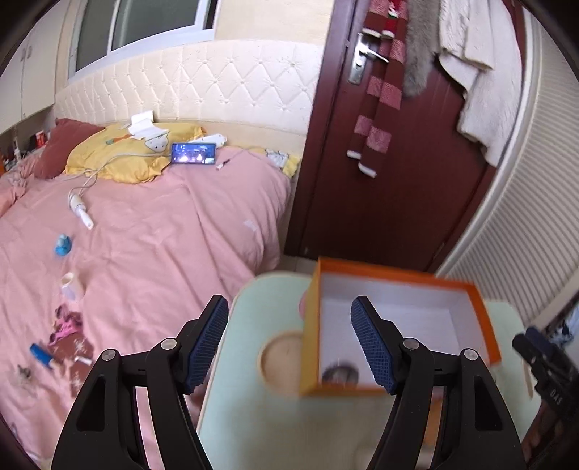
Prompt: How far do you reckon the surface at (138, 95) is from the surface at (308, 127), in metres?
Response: approximately 0.801 m

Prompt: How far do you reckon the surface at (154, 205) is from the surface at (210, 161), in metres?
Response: approximately 0.256 m

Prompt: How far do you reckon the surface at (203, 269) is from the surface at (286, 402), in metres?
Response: approximately 0.260 m

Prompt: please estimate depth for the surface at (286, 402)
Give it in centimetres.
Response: approximately 17.2 cm

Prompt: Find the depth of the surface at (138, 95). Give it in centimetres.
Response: approximately 67.9 cm

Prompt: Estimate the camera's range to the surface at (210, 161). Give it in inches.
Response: approximately 26.0 in

